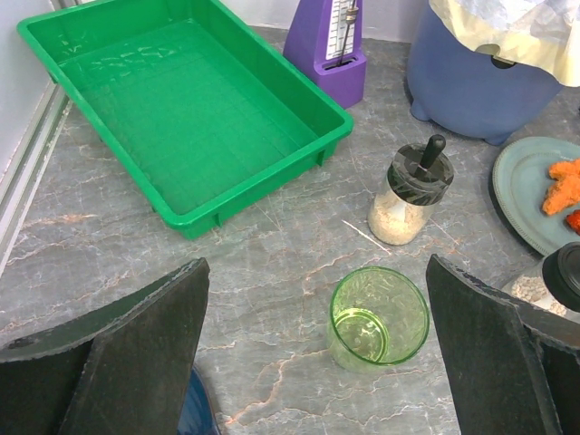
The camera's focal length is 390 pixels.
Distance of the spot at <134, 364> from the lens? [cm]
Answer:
approximately 9.2 cm
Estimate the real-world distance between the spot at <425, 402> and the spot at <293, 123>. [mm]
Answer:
approximately 371 mm
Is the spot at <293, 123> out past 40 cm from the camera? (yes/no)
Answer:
yes
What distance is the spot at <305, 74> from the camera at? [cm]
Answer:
approximately 52.1 cm
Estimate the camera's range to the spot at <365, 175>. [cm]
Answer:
approximately 50.2 cm
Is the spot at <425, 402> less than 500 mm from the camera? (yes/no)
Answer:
yes
